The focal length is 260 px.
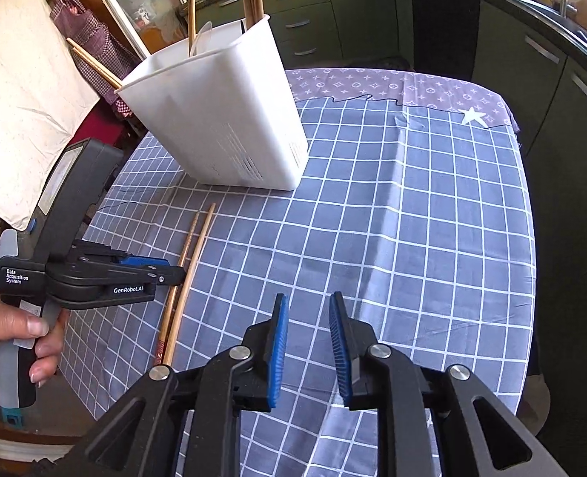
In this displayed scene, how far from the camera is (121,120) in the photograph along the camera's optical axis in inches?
46.81

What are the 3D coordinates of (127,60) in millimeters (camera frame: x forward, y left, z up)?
(830, 788, 828)

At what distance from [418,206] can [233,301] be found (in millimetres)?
182

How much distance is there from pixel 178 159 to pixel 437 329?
0.949 ft

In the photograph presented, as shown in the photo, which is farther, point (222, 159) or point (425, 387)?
point (222, 159)

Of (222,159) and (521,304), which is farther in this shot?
(222,159)

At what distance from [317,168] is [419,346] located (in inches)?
7.46

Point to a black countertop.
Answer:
[563, 22]

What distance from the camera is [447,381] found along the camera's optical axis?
0.061 metres

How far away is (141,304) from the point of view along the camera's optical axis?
0.249m

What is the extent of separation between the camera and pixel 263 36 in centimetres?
13.4

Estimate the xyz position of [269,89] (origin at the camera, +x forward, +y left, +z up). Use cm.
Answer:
(16.1, 1.7, 10.3)

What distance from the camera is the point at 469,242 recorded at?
184mm

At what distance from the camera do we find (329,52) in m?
1.418

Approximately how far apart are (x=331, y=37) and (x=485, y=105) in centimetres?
154.7

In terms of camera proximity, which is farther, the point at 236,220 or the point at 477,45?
the point at 477,45

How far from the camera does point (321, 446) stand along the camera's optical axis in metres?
0.148

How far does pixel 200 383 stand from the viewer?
0.063m
